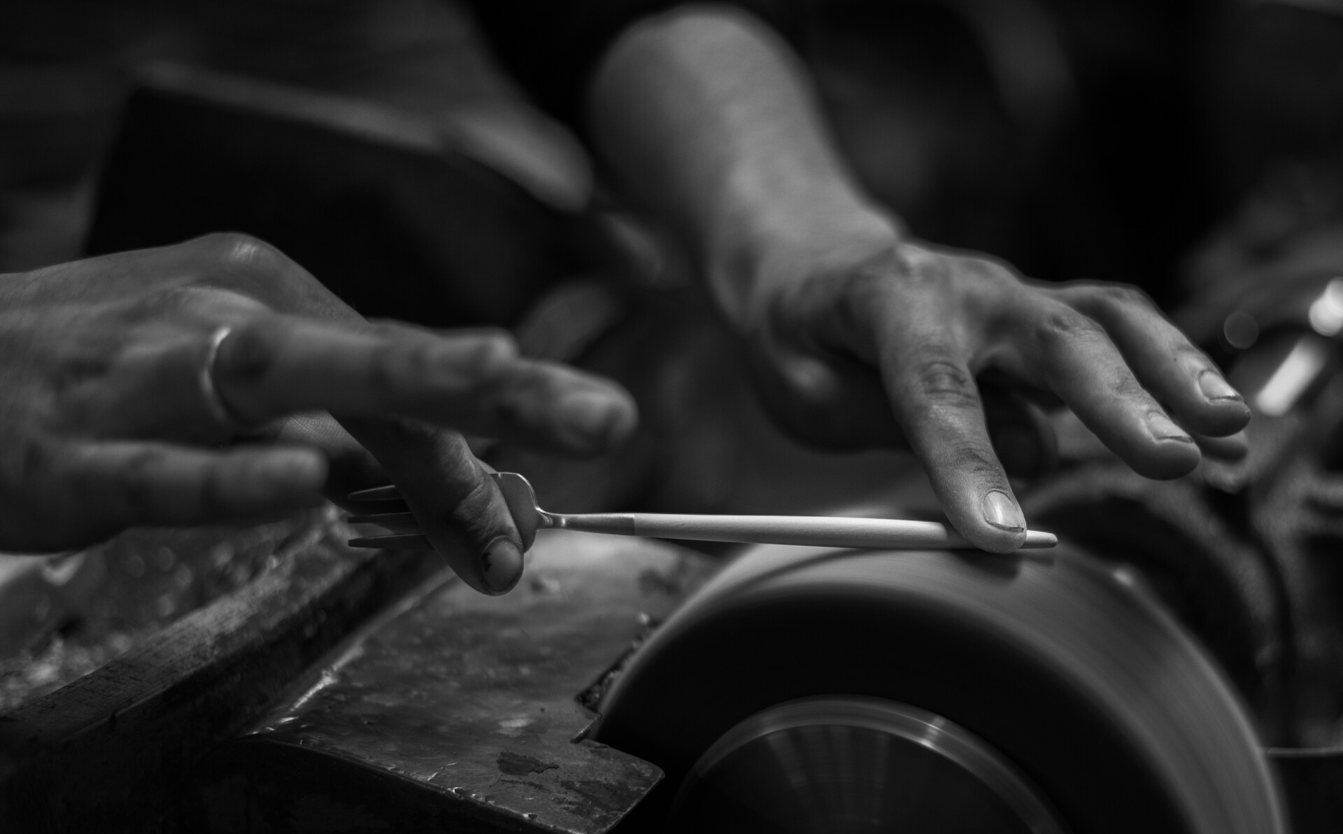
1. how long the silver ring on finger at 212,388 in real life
2.2 cm
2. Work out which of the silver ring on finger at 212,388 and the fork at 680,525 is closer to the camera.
the silver ring on finger
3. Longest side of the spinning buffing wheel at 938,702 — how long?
17.8 cm
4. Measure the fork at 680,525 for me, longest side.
20.0 cm
